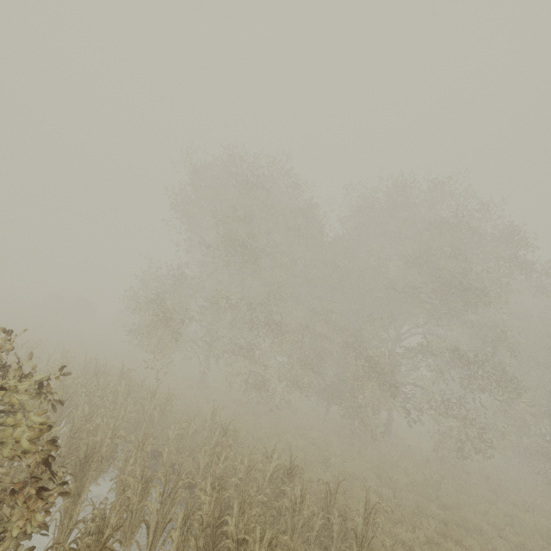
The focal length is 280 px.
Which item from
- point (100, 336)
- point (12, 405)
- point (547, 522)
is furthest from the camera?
point (100, 336)

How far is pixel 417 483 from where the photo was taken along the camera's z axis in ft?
41.2

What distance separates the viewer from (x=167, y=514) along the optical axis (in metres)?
5.59

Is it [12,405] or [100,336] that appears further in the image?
[100,336]

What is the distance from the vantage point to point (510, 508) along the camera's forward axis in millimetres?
12305

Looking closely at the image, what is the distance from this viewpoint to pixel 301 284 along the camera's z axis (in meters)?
19.5

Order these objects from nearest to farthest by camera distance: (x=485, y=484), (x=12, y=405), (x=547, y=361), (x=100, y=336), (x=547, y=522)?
1. (x=12, y=405)
2. (x=547, y=522)
3. (x=485, y=484)
4. (x=547, y=361)
5. (x=100, y=336)

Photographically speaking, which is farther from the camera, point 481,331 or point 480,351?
point 481,331

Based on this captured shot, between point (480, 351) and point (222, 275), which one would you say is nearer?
point (480, 351)

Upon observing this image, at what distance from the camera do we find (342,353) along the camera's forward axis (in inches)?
645

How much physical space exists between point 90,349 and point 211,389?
9.33 m

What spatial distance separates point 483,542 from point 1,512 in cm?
1302

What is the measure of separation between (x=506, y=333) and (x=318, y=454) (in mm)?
10880

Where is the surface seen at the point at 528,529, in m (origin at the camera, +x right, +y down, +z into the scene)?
(9.39, 9.43, 10.24)

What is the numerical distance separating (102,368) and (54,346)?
10.9 metres

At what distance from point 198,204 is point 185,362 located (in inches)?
597

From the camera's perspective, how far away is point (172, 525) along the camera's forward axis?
683 cm

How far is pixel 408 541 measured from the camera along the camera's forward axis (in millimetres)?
8180

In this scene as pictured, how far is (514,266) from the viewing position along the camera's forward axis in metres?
14.8

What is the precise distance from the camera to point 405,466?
46.0 feet

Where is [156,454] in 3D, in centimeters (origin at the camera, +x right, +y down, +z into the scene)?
(-423, 634, 977)
